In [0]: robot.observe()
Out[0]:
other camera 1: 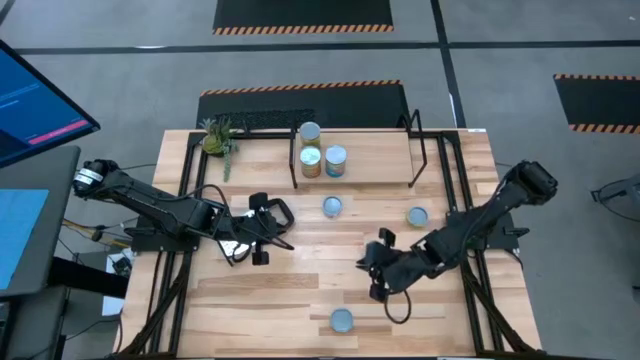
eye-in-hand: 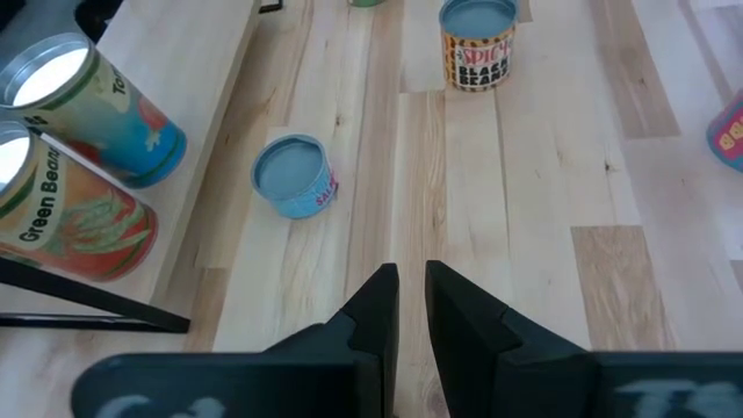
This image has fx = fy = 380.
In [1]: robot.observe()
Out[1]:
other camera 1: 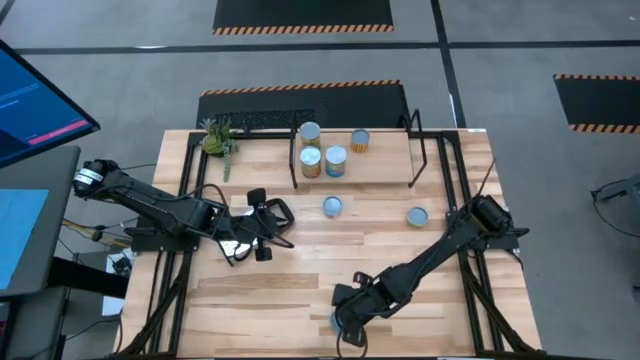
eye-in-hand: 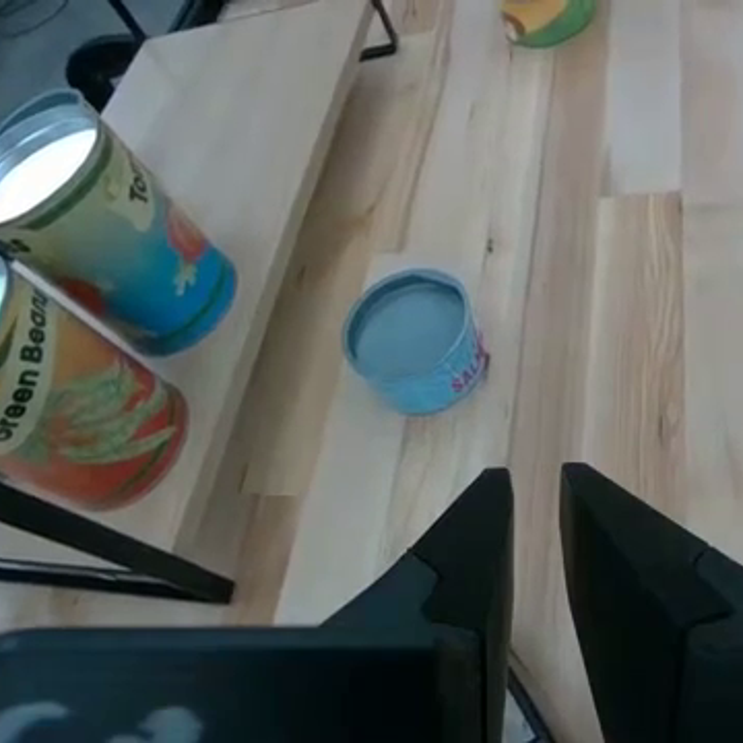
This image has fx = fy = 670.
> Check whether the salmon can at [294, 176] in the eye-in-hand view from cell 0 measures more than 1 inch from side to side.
Yes.
